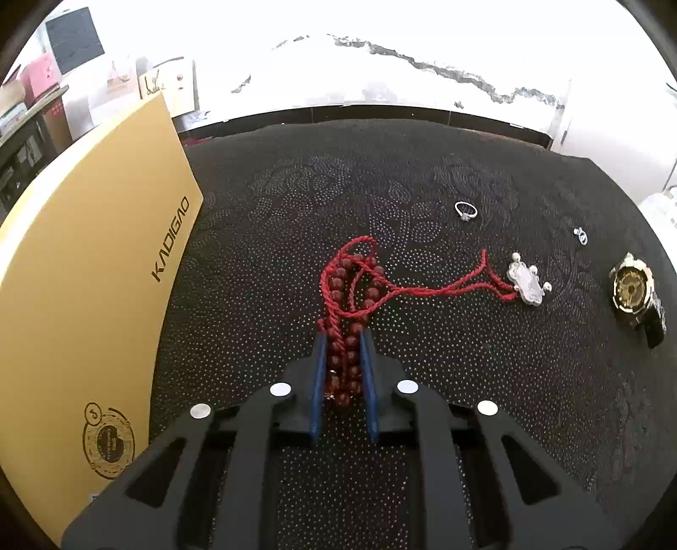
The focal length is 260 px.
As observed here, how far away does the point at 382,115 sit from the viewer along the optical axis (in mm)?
1236

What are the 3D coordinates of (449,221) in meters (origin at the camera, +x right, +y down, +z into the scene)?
(0.081, -0.039, 0.175)

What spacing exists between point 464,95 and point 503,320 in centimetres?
153.7

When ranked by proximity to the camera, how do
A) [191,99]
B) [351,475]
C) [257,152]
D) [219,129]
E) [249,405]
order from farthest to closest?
1. [219,129]
2. [191,99]
3. [257,152]
4. [351,475]
5. [249,405]

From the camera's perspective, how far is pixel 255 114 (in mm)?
1211

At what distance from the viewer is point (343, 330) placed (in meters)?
0.128

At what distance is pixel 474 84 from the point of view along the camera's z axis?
101.3 cm

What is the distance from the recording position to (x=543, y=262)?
0.150 metres

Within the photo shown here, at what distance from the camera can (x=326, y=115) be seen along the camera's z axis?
1.242 meters

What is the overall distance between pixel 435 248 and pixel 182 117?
169.7 cm

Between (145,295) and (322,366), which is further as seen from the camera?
(145,295)

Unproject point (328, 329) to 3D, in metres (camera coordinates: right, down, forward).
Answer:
(-0.005, 0.027, 0.123)

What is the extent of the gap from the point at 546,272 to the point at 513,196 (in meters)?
0.085

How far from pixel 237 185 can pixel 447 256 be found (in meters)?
0.184

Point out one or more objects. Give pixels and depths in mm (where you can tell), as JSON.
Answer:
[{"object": "yellow box", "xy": [85, 275]}, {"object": "silver pendant", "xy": [527, 281], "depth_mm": 135}, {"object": "bead bracelet", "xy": [353, 296]}, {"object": "dark mat", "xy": [493, 367], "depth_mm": 113}]

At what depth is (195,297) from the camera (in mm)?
145

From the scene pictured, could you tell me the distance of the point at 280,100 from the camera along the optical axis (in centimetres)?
116.0

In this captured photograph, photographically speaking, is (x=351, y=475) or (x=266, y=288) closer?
(x=351, y=475)
